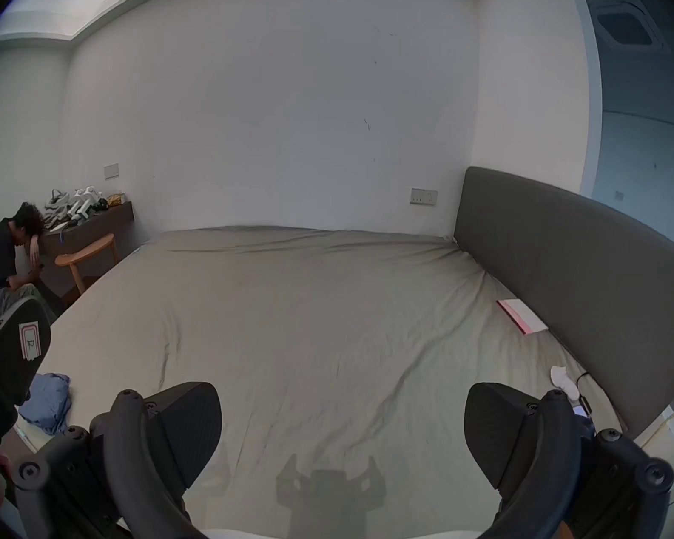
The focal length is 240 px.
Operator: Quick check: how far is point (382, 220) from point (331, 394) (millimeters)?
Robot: 1166 millimeters
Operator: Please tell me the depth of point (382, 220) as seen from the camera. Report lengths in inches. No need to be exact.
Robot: 57 inches
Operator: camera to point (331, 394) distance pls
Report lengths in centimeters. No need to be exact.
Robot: 50 centimeters
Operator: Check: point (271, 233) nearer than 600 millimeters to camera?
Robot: No
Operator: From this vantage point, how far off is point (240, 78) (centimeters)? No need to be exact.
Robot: 102 centimeters
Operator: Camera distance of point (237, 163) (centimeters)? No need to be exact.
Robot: 126 centimeters
